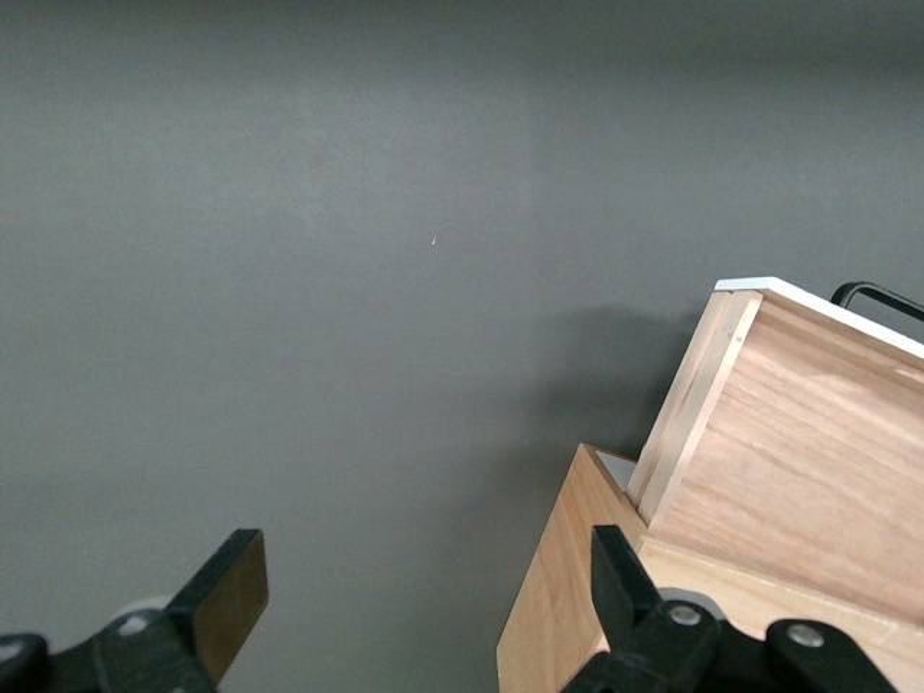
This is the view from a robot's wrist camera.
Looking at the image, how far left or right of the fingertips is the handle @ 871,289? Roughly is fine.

It's 12 in to the right.

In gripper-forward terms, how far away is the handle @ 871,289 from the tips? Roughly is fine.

About 10 in.

